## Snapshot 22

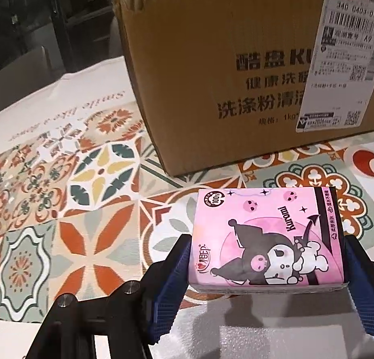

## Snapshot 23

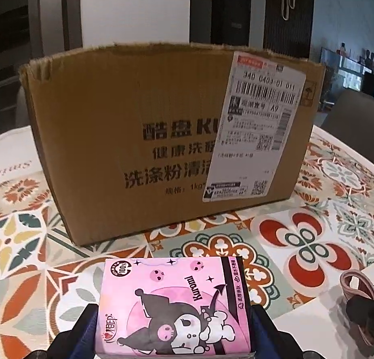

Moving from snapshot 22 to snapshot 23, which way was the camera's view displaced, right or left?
Right
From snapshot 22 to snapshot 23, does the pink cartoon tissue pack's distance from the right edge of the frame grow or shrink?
Grow
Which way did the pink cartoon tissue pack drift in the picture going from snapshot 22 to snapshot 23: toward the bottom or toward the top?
Toward the bottom
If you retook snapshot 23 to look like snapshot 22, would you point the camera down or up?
Down
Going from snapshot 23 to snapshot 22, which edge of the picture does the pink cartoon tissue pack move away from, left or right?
Left
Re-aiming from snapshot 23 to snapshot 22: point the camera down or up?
Down
